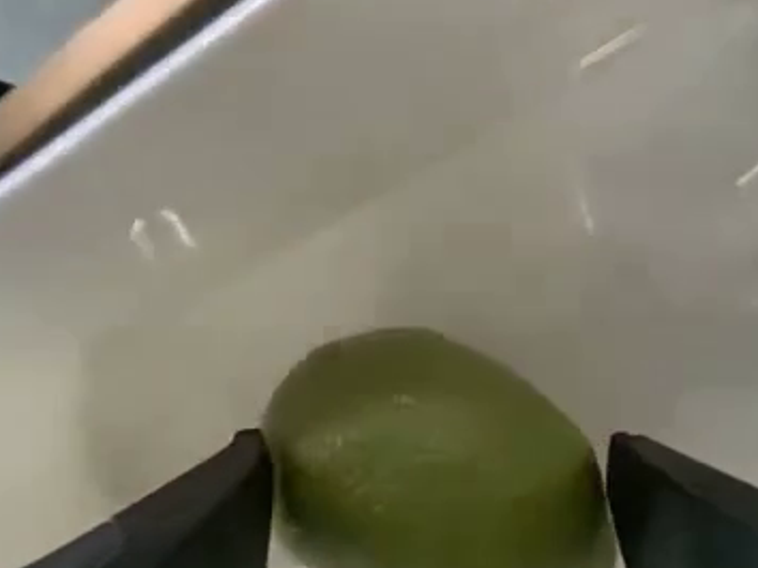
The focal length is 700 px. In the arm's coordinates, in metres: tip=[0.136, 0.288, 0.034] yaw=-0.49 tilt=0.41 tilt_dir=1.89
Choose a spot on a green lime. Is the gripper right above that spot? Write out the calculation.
Green lime: at (435, 506)
Going straight down, the gripper lands at: (444, 462)
Error right in the picture ~ 0.002 m
Error up in the picture ~ -0.004 m
Picture right, in the arm's axes = (cos(yaw), sin(yaw)) = (cos(-0.49), sin(-0.49)) = (0.882, -0.471)
Picture up, in the arm's axes = (-sin(yaw), cos(yaw)) = (0.471, 0.882)
Move = error right * picture right + error up * picture up = 0.002 * (0.882, -0.471) + (-0.004) * (0.471, 0.882) = (0.000, -0.004) m
Goal = tip + move = (0.136, 0.288) + (0.000, -0.004) = (0.136, 0.284) m
Length of the move = sqrt(0.000**2 + (-0.004)**2) = 0.004 m
Lined up (within 0.02 m)? 0.004 < 0.02, so yes
